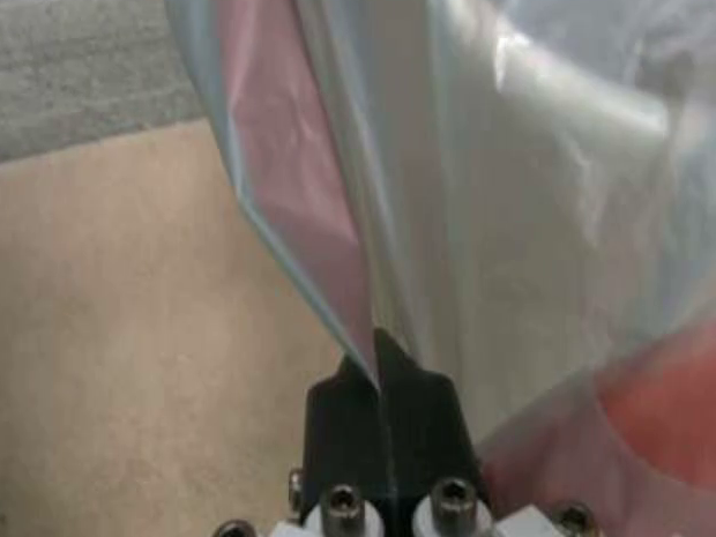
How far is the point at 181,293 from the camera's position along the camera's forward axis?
1.782 ft

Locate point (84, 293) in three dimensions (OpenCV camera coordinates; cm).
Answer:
(-25.4, 1.8, 51.1)

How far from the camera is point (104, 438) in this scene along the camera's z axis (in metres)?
0.47

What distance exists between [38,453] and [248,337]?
0.20m

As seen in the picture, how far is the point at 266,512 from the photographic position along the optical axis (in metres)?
0.48

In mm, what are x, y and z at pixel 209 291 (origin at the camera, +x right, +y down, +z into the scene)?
(-147, 17, 552)

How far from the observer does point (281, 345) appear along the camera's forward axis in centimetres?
54.9

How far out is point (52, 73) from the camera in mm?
616

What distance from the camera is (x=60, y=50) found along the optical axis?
0.63m

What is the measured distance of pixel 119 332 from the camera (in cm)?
50.9

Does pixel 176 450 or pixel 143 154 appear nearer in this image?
pixel 176 450

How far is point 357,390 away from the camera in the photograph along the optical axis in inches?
4.75

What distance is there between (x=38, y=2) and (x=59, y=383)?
1.233 feet

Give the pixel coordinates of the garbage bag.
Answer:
(283, 155)

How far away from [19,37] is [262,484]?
468mm

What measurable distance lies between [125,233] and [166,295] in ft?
0.21

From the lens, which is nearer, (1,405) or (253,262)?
(1,405)
